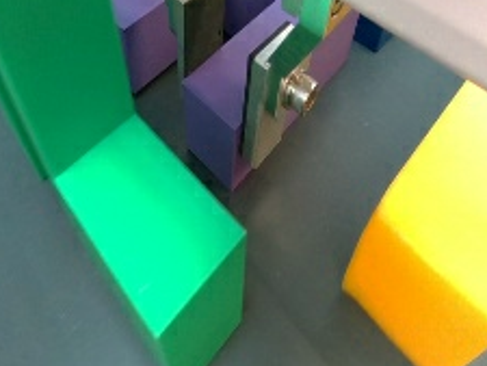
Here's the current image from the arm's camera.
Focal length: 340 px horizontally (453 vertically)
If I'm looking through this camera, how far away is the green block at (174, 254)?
8.6 centimetres.
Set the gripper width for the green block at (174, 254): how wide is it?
3.1 centimetres.
